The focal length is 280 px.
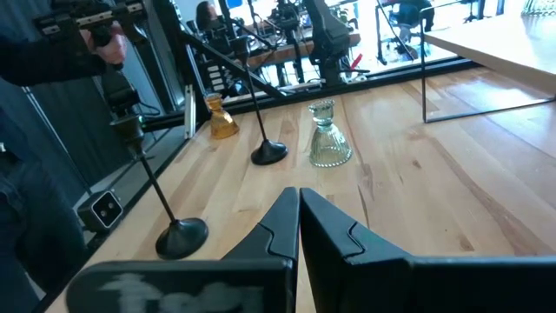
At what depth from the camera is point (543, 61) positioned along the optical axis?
222 mm

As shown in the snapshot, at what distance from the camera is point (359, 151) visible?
1.489 feet

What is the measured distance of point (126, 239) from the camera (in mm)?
393

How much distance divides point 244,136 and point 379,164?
314 mm

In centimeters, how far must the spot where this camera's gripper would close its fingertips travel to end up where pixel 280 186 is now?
31.4

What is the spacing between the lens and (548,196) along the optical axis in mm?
287

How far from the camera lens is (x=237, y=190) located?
1.434 ft

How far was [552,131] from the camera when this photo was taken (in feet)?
1.248

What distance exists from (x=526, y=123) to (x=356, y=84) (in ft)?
1.211

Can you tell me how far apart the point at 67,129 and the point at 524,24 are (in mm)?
2932

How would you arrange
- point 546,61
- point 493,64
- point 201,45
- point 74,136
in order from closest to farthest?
point 546,61
point 493,64
point 201,45
point 74,136

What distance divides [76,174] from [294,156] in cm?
264.4

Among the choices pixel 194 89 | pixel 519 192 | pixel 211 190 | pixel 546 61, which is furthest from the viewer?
pixel 194 89

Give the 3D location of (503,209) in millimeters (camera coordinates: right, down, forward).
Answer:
(233, 54, 286)

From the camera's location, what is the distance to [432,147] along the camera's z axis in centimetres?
41.4

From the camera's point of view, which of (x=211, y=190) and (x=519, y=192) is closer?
(x=519, y=192)

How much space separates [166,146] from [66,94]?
7.658ft

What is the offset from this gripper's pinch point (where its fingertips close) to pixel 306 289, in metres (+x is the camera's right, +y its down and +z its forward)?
(0.017, 0.106, 0.152)

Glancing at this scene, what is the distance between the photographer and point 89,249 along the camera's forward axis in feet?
1.278

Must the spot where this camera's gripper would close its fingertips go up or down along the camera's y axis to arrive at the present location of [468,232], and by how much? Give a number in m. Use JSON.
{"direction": "down", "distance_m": 0.056}

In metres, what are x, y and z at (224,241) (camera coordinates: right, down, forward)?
(-0.064, 0.104, 0.345)

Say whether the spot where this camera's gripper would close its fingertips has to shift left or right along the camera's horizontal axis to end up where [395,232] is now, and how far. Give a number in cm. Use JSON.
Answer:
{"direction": "right", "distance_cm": 11.4}

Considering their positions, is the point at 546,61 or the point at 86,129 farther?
the point at 86,129

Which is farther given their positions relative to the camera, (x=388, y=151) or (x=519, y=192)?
(x=388, y=151)

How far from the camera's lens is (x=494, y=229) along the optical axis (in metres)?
0.268

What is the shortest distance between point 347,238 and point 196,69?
76.1 centimetres

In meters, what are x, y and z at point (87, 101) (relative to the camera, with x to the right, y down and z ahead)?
(-1.735, -0.504, 2.555)
